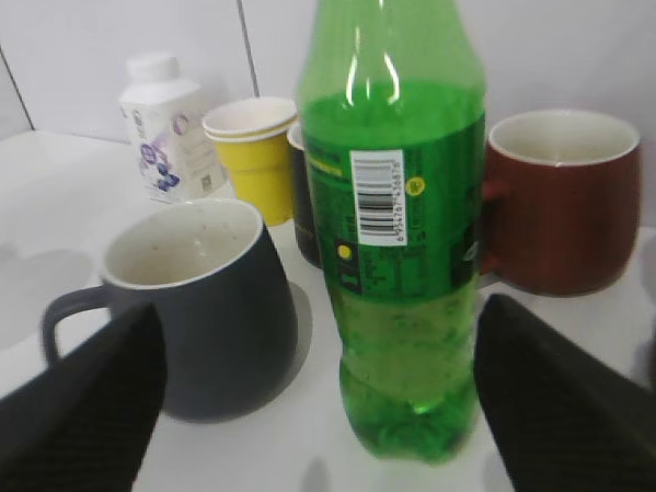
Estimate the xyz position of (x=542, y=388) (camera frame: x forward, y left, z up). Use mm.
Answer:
(90, -35, -23)

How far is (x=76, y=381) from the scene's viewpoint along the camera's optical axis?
0.087 metres

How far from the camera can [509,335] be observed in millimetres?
101

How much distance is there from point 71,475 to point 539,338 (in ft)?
0.262

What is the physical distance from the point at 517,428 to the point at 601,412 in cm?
2.9

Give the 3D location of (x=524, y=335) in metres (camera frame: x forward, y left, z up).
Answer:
(0.098, -0.035, -0.016)

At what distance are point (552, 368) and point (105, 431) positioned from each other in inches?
2.99

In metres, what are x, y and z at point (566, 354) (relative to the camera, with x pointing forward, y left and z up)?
(0.092, -0.040, -0.018)

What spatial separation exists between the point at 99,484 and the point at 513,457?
0.245ft

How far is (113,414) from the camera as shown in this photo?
98 millimetres

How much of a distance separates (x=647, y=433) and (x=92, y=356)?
0.085m

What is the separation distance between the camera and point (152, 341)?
0.116 metres

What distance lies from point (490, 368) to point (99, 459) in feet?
0.248

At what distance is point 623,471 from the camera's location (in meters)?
0.067

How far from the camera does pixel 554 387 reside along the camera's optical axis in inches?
3.38

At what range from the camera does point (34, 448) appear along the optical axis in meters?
0.072

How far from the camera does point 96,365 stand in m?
0.092

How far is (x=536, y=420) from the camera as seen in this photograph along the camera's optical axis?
3.67 inches
